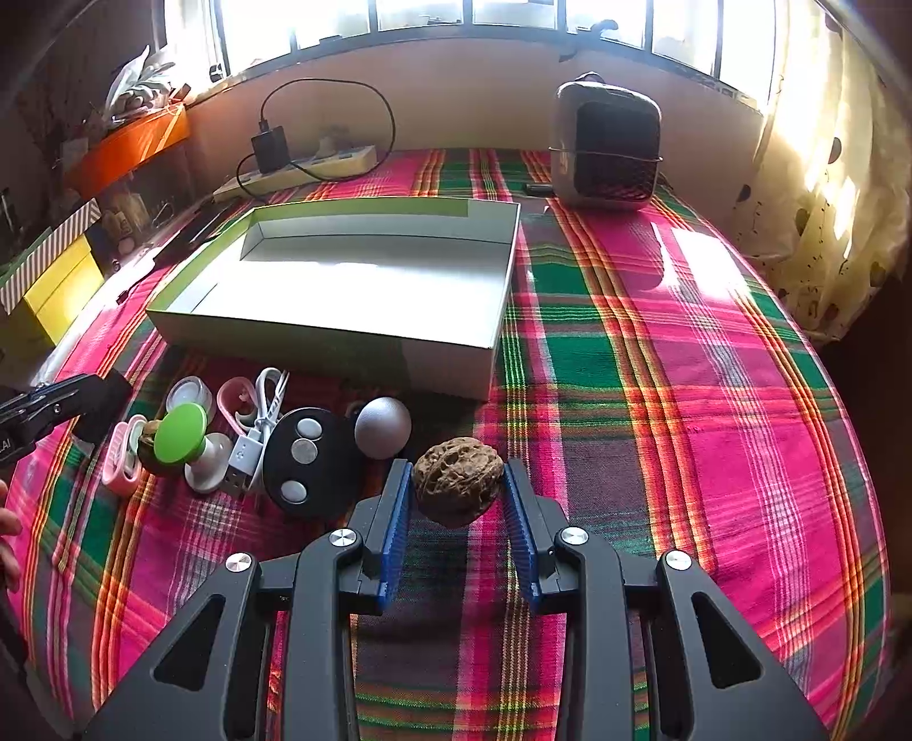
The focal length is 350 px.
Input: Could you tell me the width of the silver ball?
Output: 2 cm
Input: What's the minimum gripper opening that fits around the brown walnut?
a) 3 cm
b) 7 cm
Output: a) 3 cm
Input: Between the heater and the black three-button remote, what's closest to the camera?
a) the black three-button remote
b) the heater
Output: a) the black three-button remote
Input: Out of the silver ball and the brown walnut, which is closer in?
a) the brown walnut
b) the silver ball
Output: a) the brown walnut
